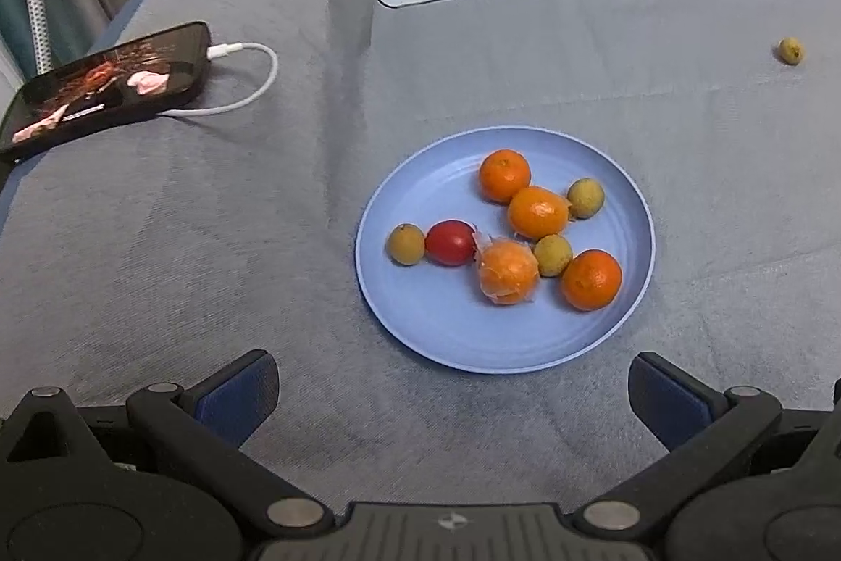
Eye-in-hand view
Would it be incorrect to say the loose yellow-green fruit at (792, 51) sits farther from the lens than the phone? No.
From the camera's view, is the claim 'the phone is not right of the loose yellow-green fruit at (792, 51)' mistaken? No.
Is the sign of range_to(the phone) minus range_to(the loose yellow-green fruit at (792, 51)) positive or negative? Negative.
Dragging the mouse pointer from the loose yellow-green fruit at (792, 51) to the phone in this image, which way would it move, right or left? Left.
